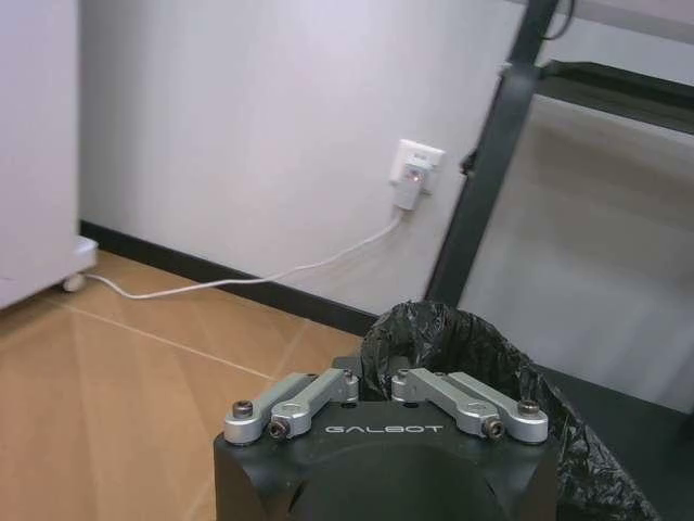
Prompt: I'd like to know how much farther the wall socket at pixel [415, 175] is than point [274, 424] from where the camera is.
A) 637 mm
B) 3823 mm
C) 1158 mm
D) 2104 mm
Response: A) 637 mm

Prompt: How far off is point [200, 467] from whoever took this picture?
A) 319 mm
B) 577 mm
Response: B) 577 mm

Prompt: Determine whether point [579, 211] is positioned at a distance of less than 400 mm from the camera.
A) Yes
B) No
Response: B) No

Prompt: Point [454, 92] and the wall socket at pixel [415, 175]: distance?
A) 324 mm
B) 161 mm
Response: B) 161 mm

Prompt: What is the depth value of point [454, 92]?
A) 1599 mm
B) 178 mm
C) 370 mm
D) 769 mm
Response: D) 769 mm

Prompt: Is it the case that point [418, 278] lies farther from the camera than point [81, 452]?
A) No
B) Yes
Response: B) Yes

